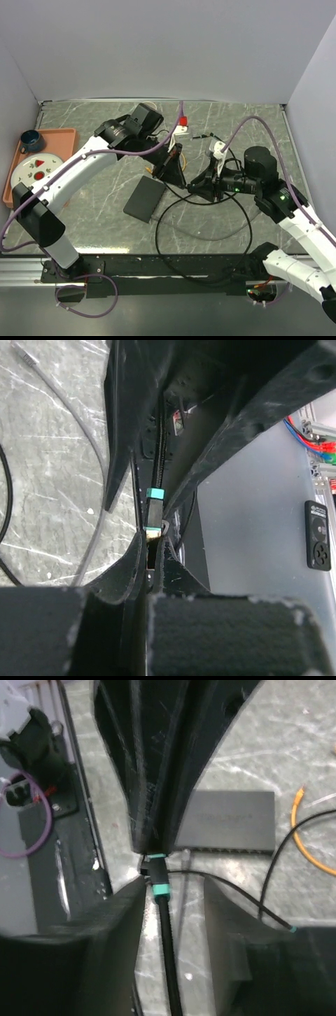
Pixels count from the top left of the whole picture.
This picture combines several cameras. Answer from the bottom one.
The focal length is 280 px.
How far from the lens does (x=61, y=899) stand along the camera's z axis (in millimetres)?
449

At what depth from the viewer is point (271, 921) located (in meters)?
0.38

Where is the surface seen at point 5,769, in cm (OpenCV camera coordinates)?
(-33.6, -16.3, 58.3)

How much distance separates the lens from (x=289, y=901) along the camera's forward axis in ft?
1.25

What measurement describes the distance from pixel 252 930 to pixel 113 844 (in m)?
0.42

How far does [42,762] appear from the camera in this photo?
0.48 metres

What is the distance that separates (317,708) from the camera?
0.49m

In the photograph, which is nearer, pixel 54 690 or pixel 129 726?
pixel 129 726

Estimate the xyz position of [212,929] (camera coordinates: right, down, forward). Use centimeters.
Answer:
(1.6, 3.0, 10.0)

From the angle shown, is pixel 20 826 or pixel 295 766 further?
pixel 20 826

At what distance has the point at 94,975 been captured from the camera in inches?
2.69

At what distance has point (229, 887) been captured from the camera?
406 millimetres

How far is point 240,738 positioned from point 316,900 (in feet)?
1.03

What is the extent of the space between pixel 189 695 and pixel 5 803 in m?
0.56

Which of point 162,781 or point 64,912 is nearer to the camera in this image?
point 162,781

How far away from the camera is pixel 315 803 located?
0.43 meters

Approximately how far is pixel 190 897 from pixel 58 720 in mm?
489

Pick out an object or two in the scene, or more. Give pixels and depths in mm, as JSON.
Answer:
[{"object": "switch port", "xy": [227, 850], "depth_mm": 410}, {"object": "plug", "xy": [157, 883], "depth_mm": 129}]
